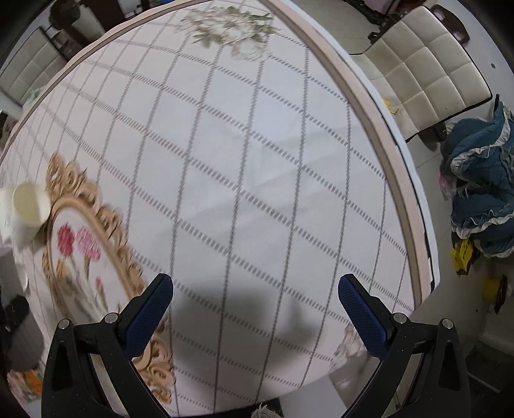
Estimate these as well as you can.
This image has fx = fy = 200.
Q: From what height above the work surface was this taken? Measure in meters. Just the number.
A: 0.190
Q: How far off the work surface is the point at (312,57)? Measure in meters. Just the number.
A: 0.000
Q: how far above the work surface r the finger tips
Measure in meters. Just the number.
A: 0.061
